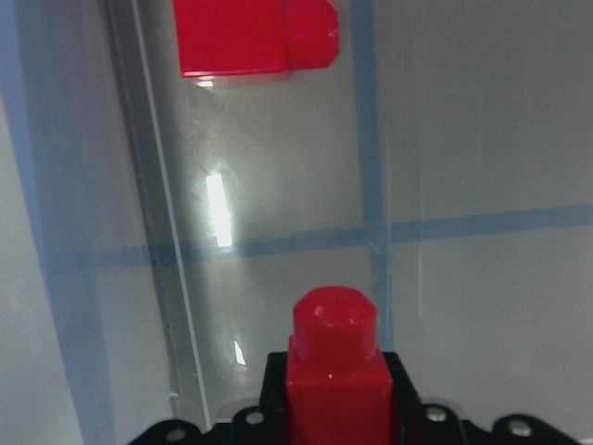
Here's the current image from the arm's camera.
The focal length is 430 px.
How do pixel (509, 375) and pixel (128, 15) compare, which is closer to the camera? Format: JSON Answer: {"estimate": "pixel (128, 15)"}
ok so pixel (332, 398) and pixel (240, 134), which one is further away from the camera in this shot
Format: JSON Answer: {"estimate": "pixel (240, 134)"}
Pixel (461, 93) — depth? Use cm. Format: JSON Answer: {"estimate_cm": 19.0}
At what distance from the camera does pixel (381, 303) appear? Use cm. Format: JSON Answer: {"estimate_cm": 21.0}
